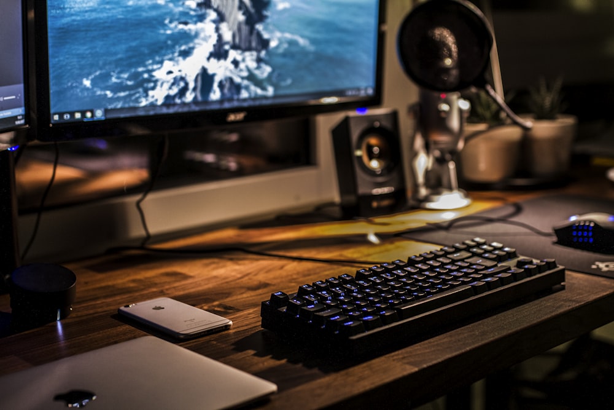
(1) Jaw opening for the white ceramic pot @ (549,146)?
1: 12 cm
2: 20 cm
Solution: 1
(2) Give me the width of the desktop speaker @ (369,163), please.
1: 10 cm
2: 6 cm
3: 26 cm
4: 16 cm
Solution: 1
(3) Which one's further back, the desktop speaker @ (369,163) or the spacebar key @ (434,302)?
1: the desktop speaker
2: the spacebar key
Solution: 1
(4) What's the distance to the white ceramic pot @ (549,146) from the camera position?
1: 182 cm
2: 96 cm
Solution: 1
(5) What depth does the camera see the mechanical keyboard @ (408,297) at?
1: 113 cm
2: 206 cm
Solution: 1
